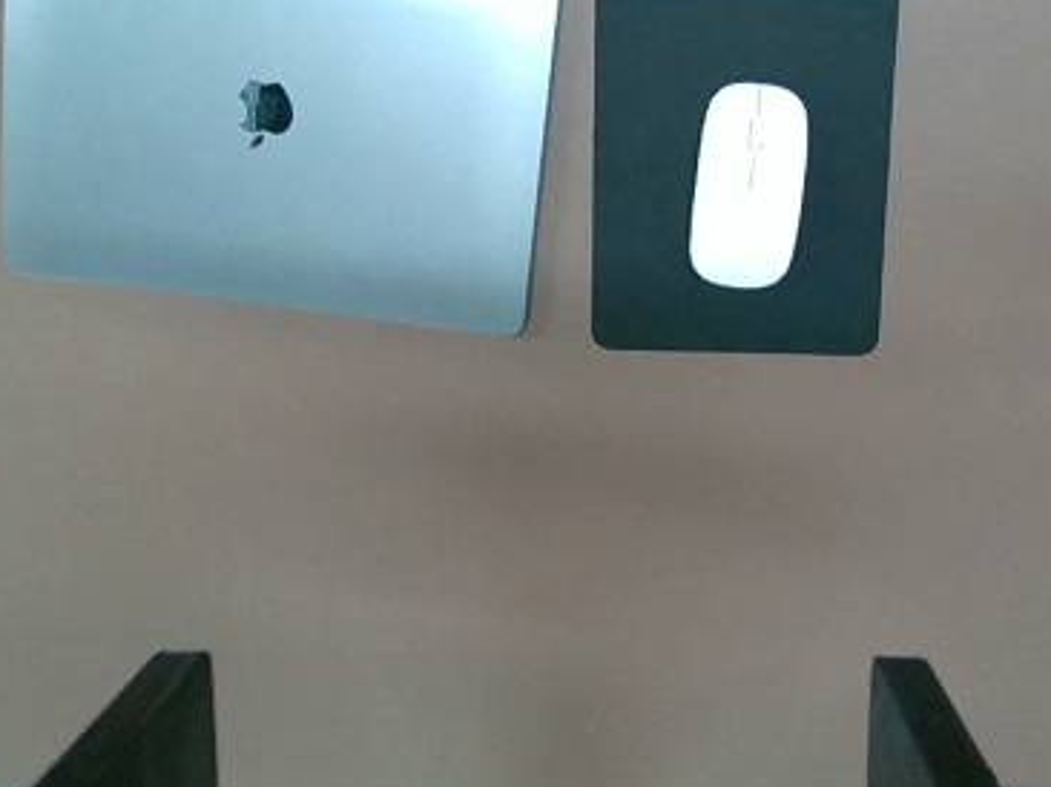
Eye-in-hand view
Determine which object is narrower in real life: the silver laptop or the white mouse. The white mouse
Is the silver laptop to the right of the white mouse or to the left of it, in the image? Left
